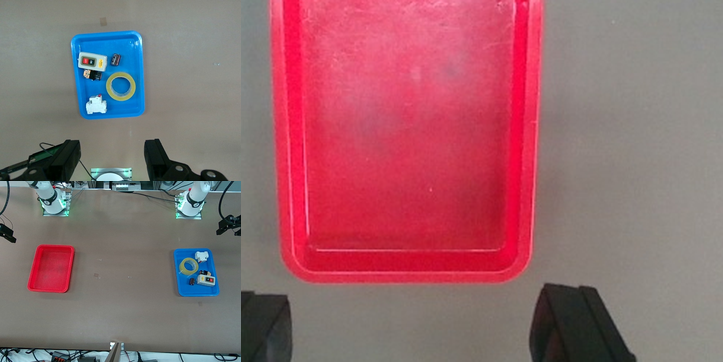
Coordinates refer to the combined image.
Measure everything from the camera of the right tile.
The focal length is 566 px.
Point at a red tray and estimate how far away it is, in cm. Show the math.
Location: (404, 120)
Opposite edges: (273, 122), (538, 122)
Size in the image = 538 - 273 = 265 px
True size ≈ 26.7 cm
Depth = focal length · true size / size in the image = 566 · 26.7 / 265 = 57.0 cm
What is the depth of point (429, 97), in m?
0.59
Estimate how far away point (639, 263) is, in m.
0.64
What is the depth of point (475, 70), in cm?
58.6
